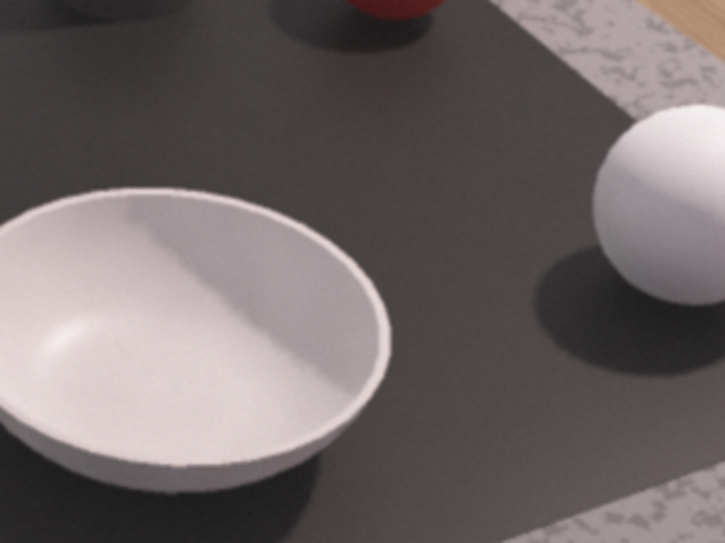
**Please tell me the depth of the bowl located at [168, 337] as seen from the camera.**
79.7 centimetres

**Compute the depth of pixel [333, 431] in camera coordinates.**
72.2 centimetres

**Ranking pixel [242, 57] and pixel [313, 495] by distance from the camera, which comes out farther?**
Pixel [242, 57]

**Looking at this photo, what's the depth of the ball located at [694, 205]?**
80.9 centimetres

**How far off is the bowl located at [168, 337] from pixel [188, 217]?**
4.1 centimetres

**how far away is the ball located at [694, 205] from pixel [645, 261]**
2.7 centimetres

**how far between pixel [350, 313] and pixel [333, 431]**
6.8 centimetres

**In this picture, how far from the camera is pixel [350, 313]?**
78.1 centimetres

